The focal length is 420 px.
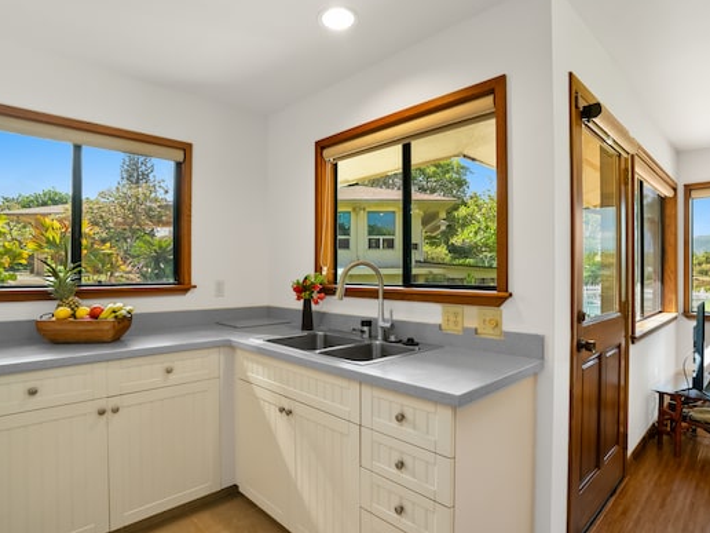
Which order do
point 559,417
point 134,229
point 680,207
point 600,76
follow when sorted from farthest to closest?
point 680,207 > point 134,229 > point 600,76 > point 559,417

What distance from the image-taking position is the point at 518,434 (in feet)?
5.38

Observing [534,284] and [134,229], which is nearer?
[534,284]

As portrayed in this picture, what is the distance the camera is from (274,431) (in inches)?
81.2

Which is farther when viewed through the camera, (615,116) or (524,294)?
(615,116)

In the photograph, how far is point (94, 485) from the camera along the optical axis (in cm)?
194

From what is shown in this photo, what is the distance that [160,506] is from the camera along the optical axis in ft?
6.98

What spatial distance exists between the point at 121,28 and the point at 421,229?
5.92ft

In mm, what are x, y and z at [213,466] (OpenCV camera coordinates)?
(-778, 1103, 2324)

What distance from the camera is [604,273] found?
233cm

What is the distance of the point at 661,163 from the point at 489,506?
3.49m

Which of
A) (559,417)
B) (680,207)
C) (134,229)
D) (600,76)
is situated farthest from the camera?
(680,207)

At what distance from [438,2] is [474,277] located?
126 cm

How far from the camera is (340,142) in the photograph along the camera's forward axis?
2645 mm

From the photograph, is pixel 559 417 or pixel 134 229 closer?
pixel 559 417

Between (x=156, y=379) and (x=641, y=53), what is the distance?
10.1 ft

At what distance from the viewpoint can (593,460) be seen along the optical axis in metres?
2.12

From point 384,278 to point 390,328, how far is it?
0.45 metres

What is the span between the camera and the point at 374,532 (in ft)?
5.07

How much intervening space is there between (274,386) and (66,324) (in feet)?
3.50

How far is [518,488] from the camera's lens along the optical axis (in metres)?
1.64

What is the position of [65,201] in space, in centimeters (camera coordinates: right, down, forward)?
(-164, -37, 244)

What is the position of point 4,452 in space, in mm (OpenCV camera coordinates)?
(-1427, 758, 1732)
